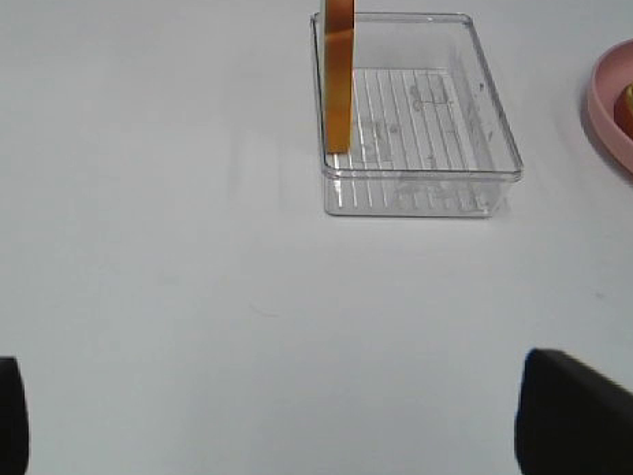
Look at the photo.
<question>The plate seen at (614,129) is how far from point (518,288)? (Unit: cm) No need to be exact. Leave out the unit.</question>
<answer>16</answer>
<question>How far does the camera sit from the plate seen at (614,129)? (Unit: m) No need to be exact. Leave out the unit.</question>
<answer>0.53</answer>
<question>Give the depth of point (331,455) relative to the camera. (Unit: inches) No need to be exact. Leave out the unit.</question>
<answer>14</answer>
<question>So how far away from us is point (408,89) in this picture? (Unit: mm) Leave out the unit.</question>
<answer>581</answer>
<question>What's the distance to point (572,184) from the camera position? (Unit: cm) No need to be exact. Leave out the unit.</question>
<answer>52</answer>
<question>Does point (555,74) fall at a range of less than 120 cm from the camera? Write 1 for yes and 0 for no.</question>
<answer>1</answer>
